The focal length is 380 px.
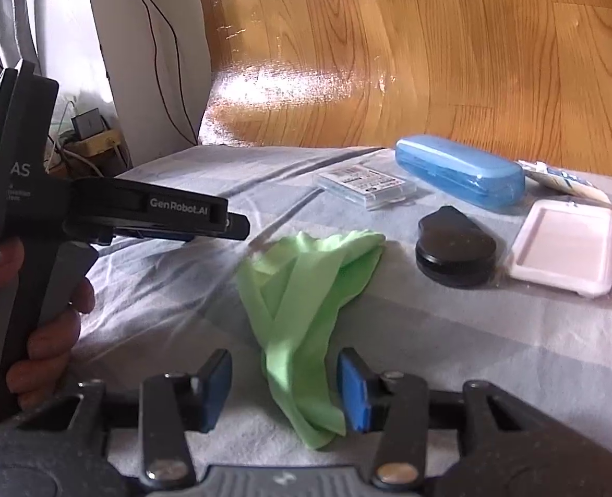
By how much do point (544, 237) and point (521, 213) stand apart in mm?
57

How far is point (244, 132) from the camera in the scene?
0.63m

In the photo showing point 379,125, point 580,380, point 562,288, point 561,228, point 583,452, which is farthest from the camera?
point 379,125

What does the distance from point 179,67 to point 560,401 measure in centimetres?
82.2

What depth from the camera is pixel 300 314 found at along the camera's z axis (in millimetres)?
156

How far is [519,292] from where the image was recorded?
18.9 cm

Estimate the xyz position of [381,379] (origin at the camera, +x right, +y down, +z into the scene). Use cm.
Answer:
(2.0, 3.4, 9.5)

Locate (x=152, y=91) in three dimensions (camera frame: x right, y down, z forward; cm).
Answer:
(-31.8, -33.5, 72.2)

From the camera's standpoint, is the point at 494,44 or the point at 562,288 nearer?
the point at 562,288

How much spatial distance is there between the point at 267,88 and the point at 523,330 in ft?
1.86

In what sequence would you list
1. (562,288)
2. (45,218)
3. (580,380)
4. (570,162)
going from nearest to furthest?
(580,380) → (45,218) → (562,288) → (570,162)

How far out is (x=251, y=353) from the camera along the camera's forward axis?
184mm

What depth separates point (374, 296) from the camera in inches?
8.24

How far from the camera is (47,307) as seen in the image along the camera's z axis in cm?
17.2

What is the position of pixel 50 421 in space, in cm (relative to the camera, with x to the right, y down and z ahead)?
(-5.5, 3.7, 6.5)

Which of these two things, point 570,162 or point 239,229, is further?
point 570,162

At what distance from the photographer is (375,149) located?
1.586 feet

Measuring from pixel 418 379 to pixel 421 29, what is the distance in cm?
49.2

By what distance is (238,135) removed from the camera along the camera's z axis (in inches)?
25.09

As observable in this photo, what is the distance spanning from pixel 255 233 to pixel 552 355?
0.23 meters

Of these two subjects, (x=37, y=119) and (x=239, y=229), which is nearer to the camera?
(x=37, y=119)

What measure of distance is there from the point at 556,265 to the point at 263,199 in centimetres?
25.9

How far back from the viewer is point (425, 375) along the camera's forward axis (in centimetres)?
15.5
